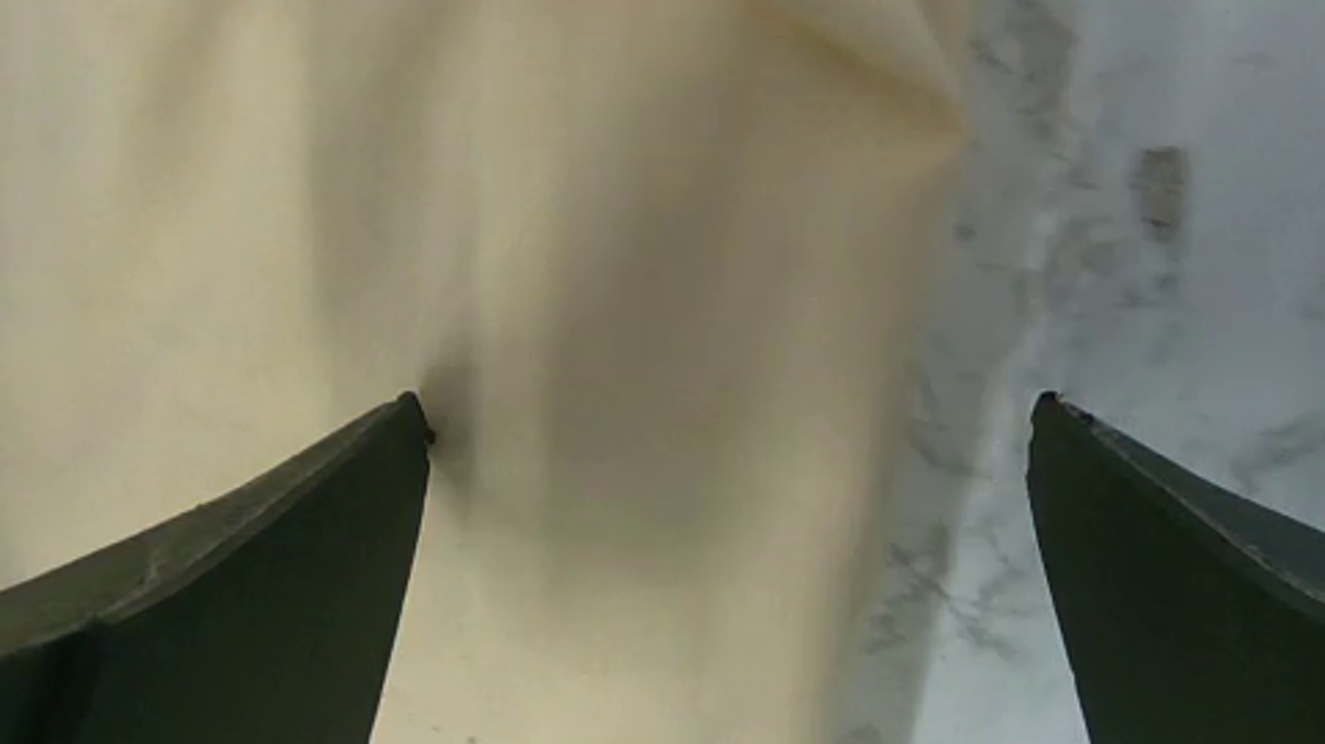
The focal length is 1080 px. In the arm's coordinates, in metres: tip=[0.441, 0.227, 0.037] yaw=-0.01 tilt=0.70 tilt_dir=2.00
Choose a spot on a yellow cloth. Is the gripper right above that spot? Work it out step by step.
Yellow cloth: at (387, 4)
Spot straight below the gripper: (724, 431)
Error right in the picture ≈ -0.046 m
Error up in the picture ≈ 0.058 m
Picture right, in the arm's axes = (cos(yaw), sin(yaw)) = (cos(-0.01), sin(-0.01)) = (1.000, -0.010)
Picture up, in the arm's axes = (-sin(yaw), cos(yaw)) = (0.010, 1.000)
Move = error right × picture right + error up × picture up = -0.046 × (1.000, -0.010) + 0.058 × (0.010, 1.000) = (-0.045, 0.058) m
New position = tip + move = (0.441, 0.227) + (-0.045, 0.058) = (0.396, 0.285) m
Length of the move = √((-0.045)² + 0.058²) = 0.073 m
Lined up (within 0.02 m)? 0.073 ≥ 0.02, so no
